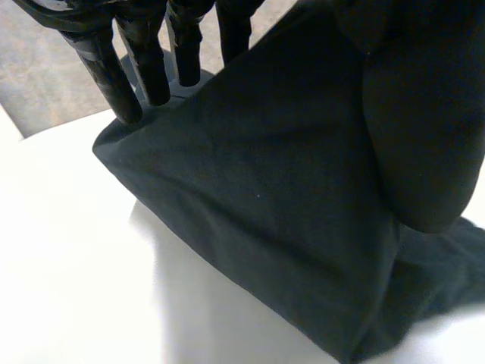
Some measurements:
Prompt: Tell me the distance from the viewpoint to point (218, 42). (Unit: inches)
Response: 28.0 in

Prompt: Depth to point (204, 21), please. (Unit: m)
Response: 0.687 m

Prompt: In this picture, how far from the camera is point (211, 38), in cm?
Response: 70.6 cm

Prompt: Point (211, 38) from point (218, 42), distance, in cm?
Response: 2.0 cm

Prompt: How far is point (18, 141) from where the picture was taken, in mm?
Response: 685 mm

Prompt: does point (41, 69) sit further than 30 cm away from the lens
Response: yes

